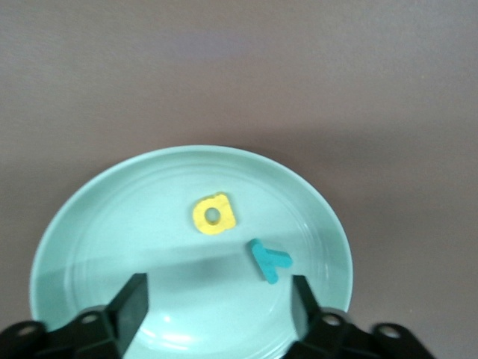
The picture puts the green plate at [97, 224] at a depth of 0.18 m.
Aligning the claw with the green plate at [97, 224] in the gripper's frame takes 0.08 m left and 0.03 m up.
